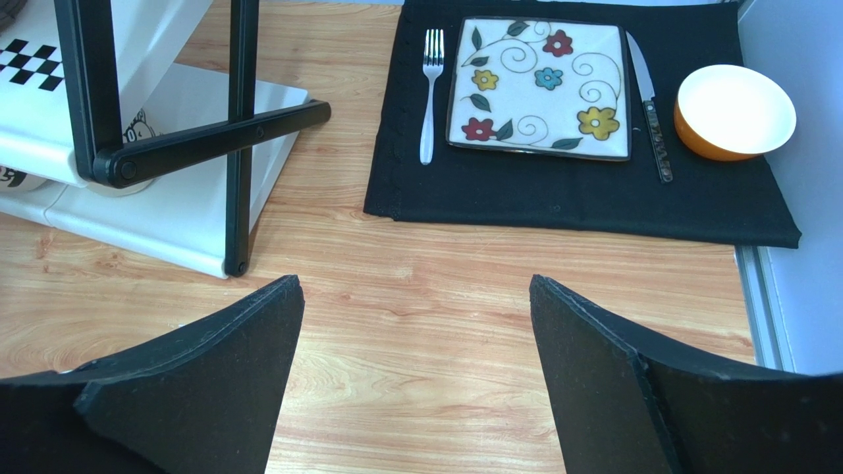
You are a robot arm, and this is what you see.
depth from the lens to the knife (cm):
54.2
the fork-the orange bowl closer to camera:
orange bowl
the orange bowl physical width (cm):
12.1
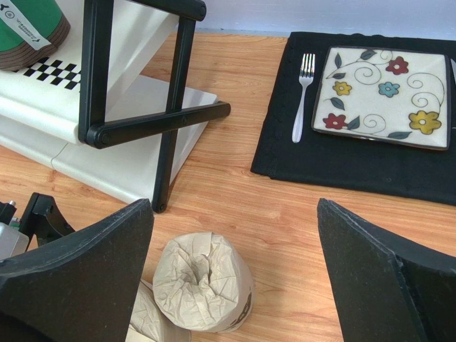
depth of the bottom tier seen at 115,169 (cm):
53.3
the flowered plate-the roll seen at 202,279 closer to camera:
roll
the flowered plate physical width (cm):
21.2
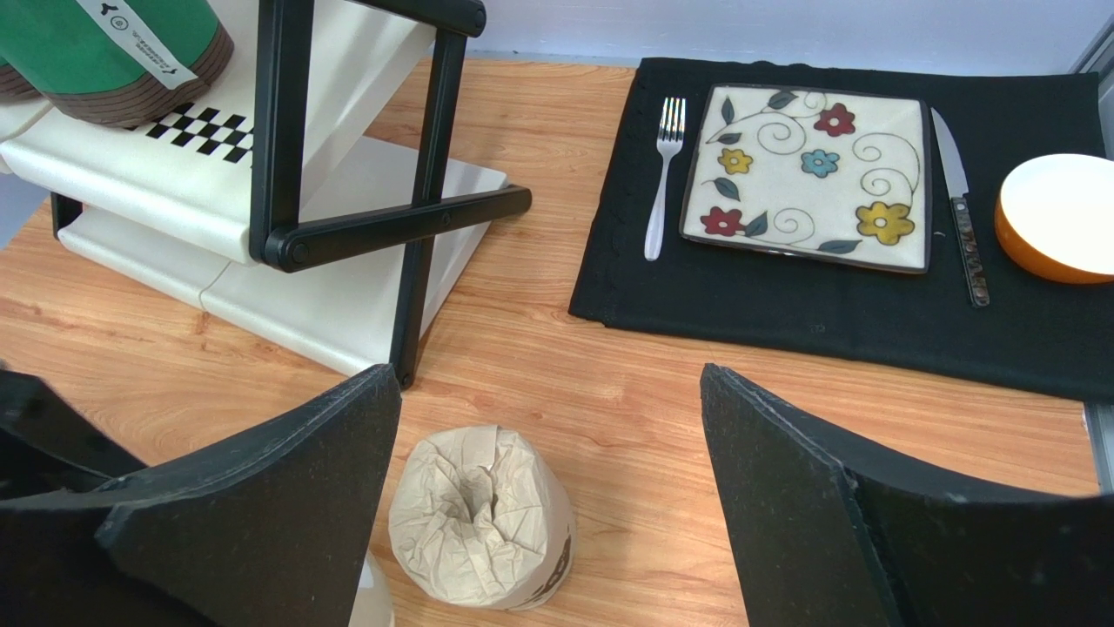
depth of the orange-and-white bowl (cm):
44.9
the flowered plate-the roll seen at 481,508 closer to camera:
roll
